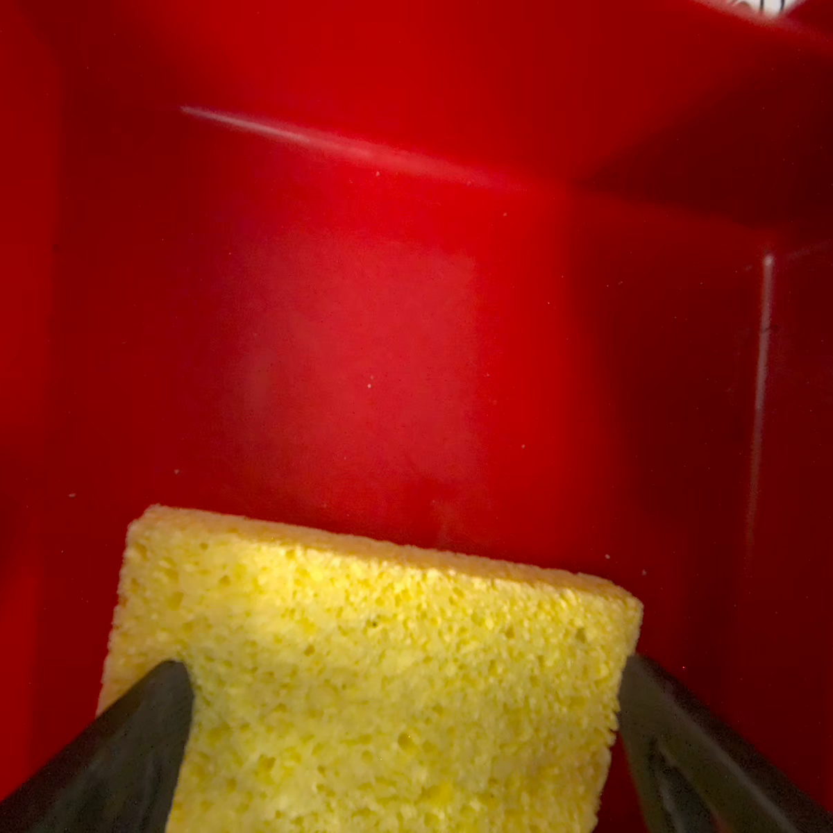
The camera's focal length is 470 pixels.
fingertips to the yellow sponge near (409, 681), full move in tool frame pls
0 mm to the left, 1 mm down and 0 mm forward
